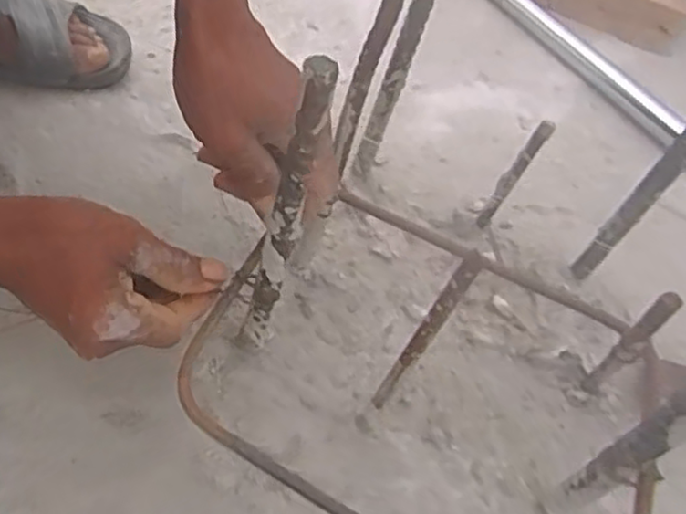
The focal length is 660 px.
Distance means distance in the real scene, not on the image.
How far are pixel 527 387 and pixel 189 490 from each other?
23.9 cm

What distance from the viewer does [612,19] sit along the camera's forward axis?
87.2 cm

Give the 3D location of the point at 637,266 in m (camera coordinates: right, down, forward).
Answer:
(0.232, -0.001, 0.636)

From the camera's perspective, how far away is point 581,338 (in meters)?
0.54

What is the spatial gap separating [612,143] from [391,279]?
31.7 centimetres

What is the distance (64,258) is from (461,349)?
0.937 feet

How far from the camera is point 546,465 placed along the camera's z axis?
477 millimetres

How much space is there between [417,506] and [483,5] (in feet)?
1.97

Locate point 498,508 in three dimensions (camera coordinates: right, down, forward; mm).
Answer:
(81, 141, 450)

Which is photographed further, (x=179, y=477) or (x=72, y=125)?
(x=72, y=125)

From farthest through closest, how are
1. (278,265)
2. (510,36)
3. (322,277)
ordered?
(510,36)
(322,277)
(278,265)

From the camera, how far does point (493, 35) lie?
2.584 ft

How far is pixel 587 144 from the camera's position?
703 mm

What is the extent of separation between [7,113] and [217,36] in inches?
10.76

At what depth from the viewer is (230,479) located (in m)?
0.40

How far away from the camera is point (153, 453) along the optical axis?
0.39 m

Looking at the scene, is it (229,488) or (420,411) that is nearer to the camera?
(229,488)

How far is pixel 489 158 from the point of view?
646mm

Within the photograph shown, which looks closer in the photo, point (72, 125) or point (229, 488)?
point (229, 488)

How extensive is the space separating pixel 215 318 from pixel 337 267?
0.15 metres

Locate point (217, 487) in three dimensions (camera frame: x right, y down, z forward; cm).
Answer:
(-7.5, 12.8, 39.4)

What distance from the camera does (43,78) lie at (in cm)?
52.4

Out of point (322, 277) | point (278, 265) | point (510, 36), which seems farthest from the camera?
point (510, 36)
